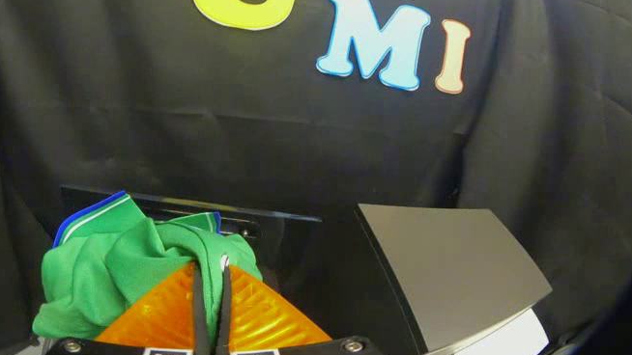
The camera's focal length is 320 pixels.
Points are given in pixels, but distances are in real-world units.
Prompt: Determine the distance from the spot at (x=316, y=100) to the spot at (x=317, y=229).
Response: 575 millimeters

Prompt: How far back from the spot at (x=68, y=187) is the spot at (x=19, y=122) along the optical axis?
Response: 170 millimeters

Prompt: Depth to the spot at (x=210, y=165), please.
Response: 902 millimeters

Prompt: Tell me how far into the scene the spot at (x=394, y=16) sits, measured from the camera.
Response: 880 millimeters

Prompt: Which is nearer to the camera, would you say: the spot at (x=139, y=348) or the spot at (x=317, y=229)?
Response: The spot at (x=139, y=348)

Prompt: Could you work out the distance between the spot at (x=139, y=348) and the spot at (x=210, y=165)?
Response: 885 millimeters

Prompt: What distance separates the spot at (x=316, y=100) from the camera?
Response: 933 millimeters

Prompt: Measure the straight-line distance from the spot at (x=394, y=16) to the spot at (x=68, y=187).
Response: 1015 millimeters

